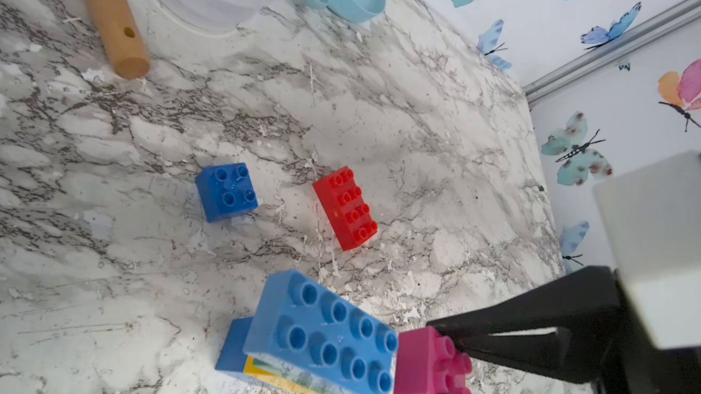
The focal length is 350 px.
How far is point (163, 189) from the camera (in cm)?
23.4
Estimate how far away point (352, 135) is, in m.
0.370
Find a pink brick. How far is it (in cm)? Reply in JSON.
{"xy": [433, 370], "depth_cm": 13.9}
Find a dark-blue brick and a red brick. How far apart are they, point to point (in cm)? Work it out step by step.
Dark-blue brick: pixel (227, 191), depth ≈ 23.7 cm
Red brick: pixel (344, 208), depth ≈ 30.8 cm
Offset across the image ≈ 8.5 cm
Depth offset = 30.8 - 23.7 = 7.1 cm
Total distance = sqrt(offset across the image^2 + depth offset^2) = sqrt(8.5^2 + 7.1^2) = 11.1 cm
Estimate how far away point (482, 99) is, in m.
0.619
